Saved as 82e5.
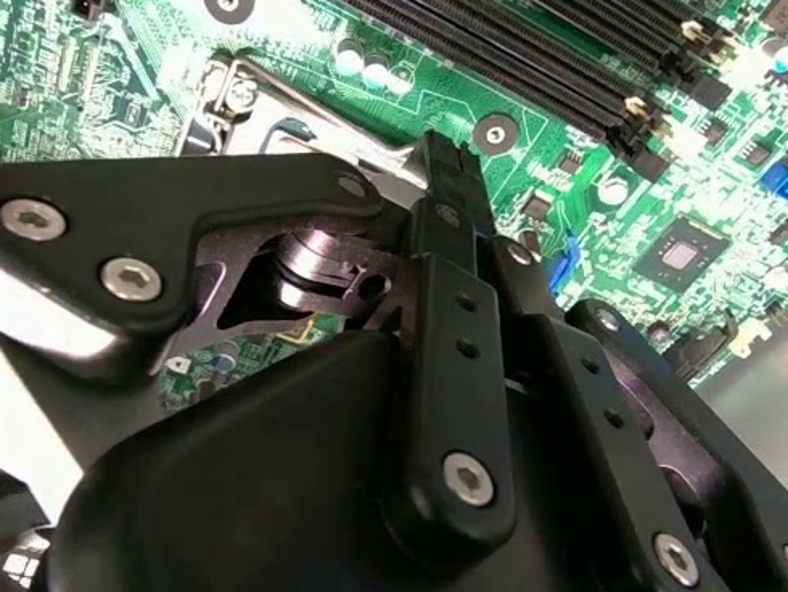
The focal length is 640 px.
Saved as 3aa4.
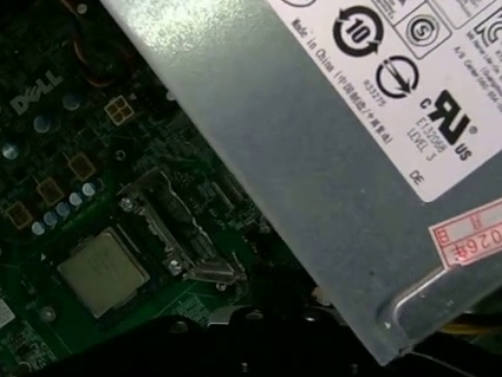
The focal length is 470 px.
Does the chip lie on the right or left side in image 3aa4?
left
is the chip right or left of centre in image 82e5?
right
